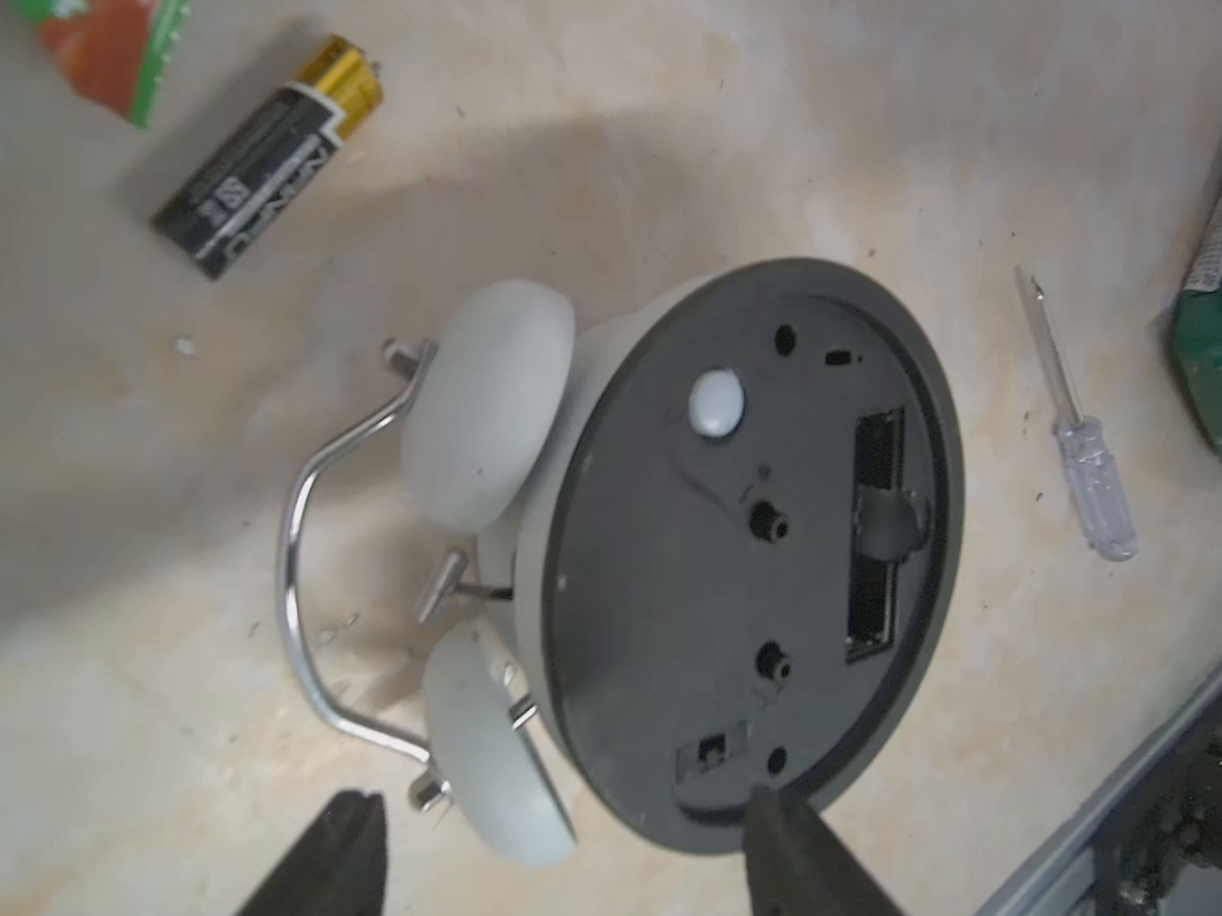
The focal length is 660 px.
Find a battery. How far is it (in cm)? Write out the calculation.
Position in the image: (299, 128)
Edges: (182, 250), (366, 58)
Apparent span = √((366 - 182)² + (250 - 58)²) = 266 px
Actual span ≈ 4.8 cm
Distance from the camera = focal length × actual span / apparent span = 660 × 4.8 / 266 = 11.9 cm
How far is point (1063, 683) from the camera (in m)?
0.304
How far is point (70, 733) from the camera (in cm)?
12.4
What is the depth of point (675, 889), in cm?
20.3
